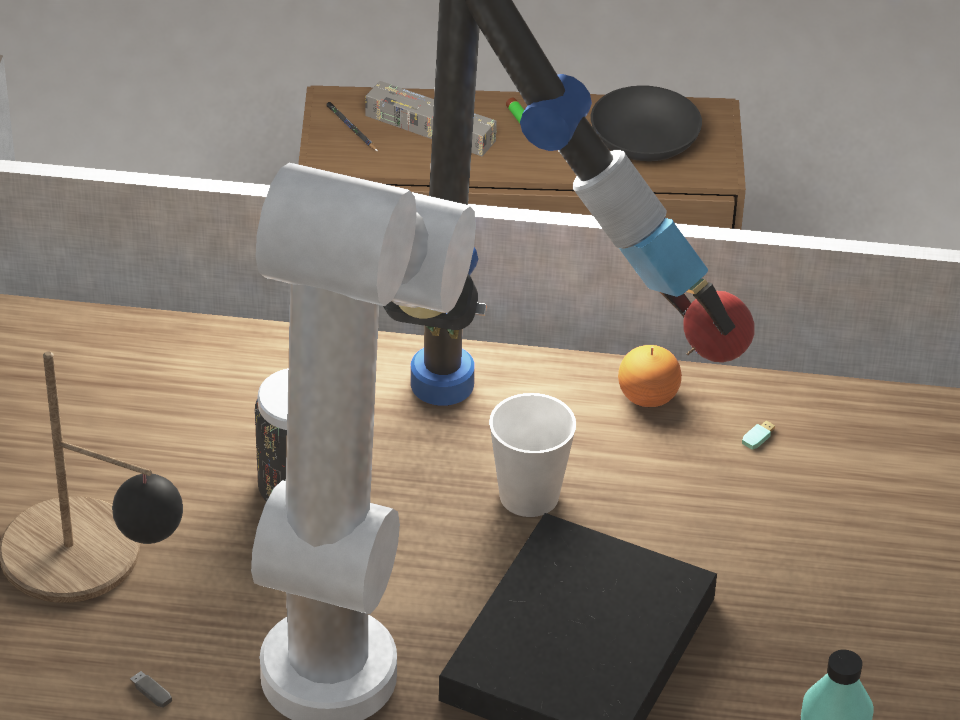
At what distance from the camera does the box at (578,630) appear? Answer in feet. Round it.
Approximately 9 feet.

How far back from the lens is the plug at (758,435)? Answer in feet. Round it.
Approximately 10 feet.

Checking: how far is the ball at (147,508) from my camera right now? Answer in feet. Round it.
Approximately 9 feet.

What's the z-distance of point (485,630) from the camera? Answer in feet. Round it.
Approximately 9 feet.

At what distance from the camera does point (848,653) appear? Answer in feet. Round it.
Approximately 8 feet.

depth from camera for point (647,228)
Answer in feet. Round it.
Approximately 9 feet.

